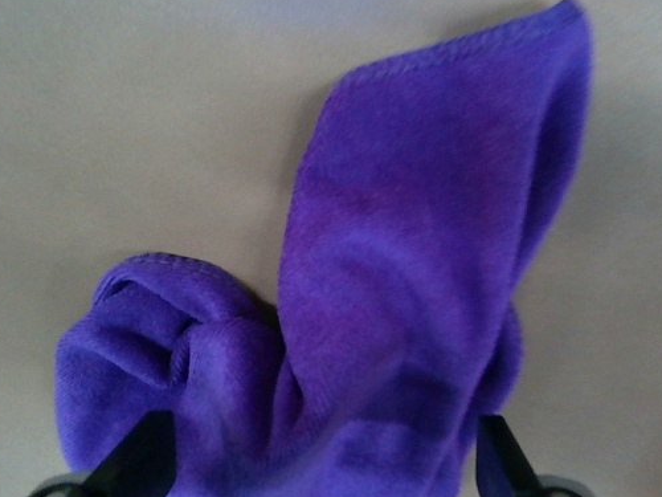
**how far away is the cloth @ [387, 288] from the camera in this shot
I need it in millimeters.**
143 mm

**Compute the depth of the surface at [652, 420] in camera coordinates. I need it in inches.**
7.2 in

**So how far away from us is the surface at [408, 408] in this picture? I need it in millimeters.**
160 mm

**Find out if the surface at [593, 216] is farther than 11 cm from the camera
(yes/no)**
yes

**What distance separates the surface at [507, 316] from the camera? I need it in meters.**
0.163 m

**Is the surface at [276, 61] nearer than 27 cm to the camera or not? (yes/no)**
yes

